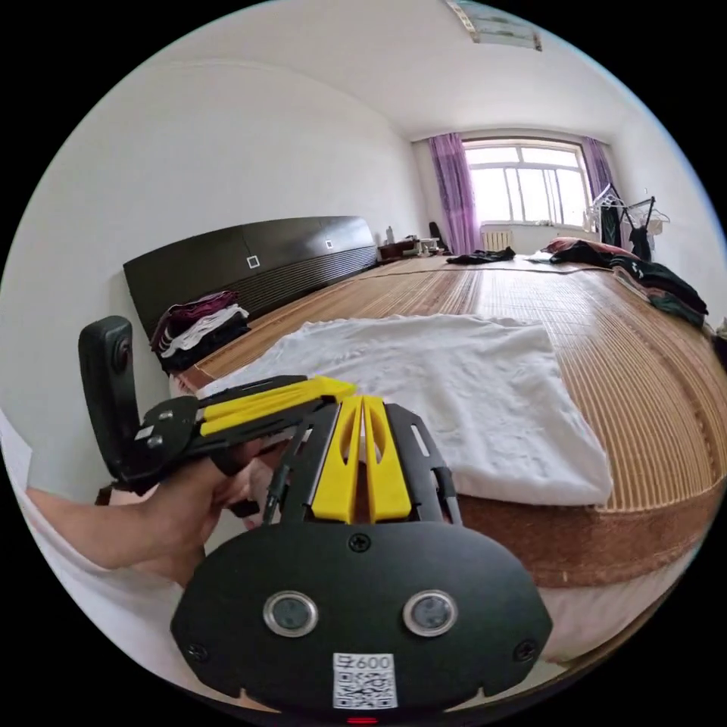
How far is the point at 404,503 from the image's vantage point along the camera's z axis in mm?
59

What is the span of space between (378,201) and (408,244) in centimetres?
83.3

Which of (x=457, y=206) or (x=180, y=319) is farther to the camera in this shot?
(x=457, y=206)

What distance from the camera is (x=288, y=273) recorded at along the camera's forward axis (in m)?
1.430

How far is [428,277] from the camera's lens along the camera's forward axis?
36.82 inches

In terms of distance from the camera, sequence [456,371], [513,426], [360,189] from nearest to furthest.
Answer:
1. [513,426]
2. [456,371]
3. [360,189]

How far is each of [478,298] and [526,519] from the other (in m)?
0.600

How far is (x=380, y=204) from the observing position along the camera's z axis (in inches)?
93.56

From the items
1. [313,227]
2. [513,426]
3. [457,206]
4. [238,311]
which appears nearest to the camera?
[513,426]

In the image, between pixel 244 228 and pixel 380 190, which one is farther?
pixel 380 190

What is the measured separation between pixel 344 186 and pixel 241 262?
1.632 metres

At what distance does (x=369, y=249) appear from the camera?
2209 millimetres

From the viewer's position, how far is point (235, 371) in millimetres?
478

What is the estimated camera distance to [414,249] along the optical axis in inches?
88.47

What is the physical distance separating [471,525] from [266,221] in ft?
6.042

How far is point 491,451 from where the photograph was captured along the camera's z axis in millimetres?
176

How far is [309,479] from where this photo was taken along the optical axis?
0.067 meters

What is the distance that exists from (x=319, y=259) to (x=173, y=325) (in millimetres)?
1354

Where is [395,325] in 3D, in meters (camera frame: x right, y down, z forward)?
(0.076, -0.108, 0.483)

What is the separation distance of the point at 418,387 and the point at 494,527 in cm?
19.4

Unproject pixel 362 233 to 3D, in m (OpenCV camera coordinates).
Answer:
(-0.004, -1.551, 2.107)

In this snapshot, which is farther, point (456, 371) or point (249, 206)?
point (249, 206)

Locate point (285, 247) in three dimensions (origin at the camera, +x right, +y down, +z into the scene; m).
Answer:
(-0.583, -0.937, 1.386)
